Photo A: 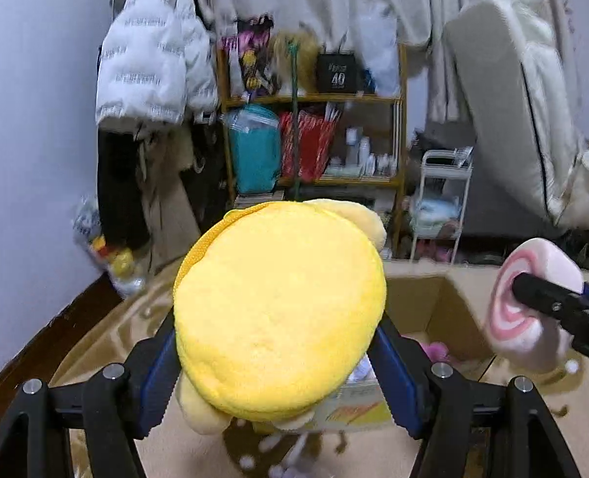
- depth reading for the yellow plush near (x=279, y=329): 9 cm
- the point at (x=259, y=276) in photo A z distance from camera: 10 cm
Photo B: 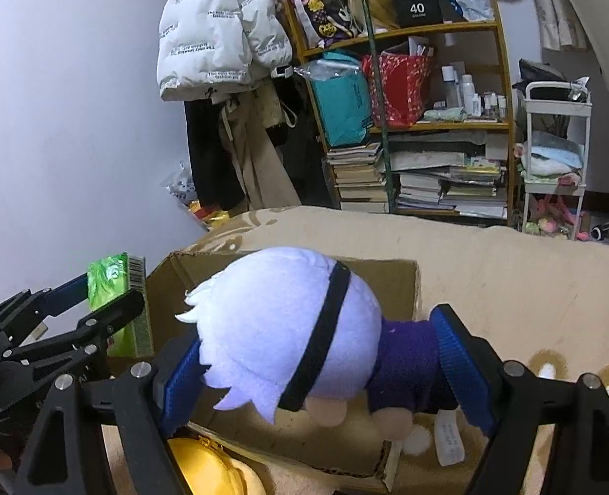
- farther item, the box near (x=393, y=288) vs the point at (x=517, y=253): the point at (x=517, y=253)
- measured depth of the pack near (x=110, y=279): 18 cm
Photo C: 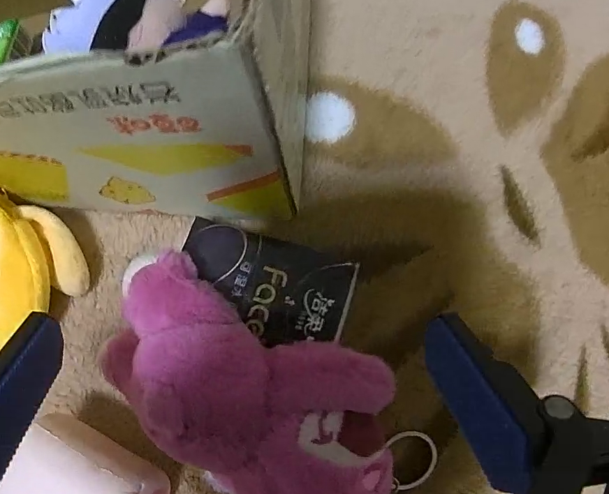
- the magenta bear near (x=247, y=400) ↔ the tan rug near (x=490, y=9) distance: 23 cm
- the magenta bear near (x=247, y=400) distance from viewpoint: 11 cm
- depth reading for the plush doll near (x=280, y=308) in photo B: 9 cm
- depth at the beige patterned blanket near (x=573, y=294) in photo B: 23 cm
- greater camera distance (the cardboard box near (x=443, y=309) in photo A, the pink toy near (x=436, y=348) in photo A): the cardboard box
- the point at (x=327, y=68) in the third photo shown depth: 20 cm
